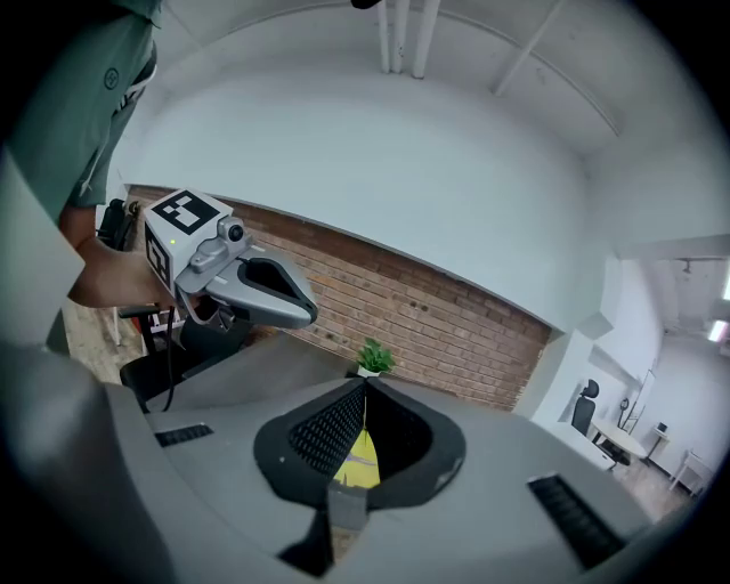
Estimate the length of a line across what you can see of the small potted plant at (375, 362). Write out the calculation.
Physical size ≈ 16.5 cm
Edge pixels: (358, 352), (389, 370)
Size in the image = √((389 - 358)² + (370 - 352)²) = 36 px
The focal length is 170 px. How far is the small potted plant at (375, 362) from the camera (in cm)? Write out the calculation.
Depth = focal length · physical size / size in the image = 170 · 16.5 / 36 = 77.9 cm
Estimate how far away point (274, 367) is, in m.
0.641
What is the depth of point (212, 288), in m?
0.127
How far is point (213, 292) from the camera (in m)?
0.126
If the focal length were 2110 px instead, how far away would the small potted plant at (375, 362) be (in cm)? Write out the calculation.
Depth = focal length · physical size / size in the image = 2110 · 16.5 / 36 = 967.1 cm
